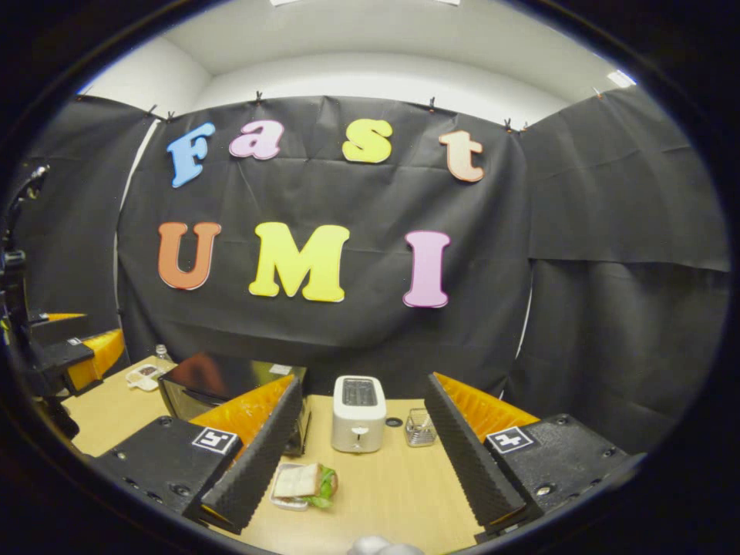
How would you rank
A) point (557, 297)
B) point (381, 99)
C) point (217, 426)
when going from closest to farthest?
1. point (217, 426)
2. point (557, 297)
3. point (381, 99)

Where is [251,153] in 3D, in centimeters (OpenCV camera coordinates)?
(-46.9, -57.6, 80.1)

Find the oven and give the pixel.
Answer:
(221,385)

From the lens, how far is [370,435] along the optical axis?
446 millimetres

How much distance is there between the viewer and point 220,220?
0.789 m

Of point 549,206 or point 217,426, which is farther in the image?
point 549,206

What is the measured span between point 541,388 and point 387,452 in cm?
60.9

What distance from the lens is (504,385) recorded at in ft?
2.803

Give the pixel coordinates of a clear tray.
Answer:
(295,505)

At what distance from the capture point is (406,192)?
85.4 centimetres

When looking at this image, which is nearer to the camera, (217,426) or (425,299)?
(217,426)

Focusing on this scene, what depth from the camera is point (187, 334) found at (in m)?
0.716

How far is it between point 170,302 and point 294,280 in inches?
21.11

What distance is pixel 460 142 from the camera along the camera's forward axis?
88.1 cm

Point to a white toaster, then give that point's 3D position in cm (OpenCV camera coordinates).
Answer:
(359, 412), at (-1.8, 32.1, 44.7)

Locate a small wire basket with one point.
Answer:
(419, 428)

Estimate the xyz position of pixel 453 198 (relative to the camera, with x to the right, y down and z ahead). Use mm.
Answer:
(326, -345, 873)

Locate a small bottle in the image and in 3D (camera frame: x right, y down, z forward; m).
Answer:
(162, 354), at (-0.557, 0.236, 0.457)

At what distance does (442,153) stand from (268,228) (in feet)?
2.525

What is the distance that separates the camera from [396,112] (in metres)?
0.859

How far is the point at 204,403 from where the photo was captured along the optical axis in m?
0.350

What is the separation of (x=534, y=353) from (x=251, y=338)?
3.464ft
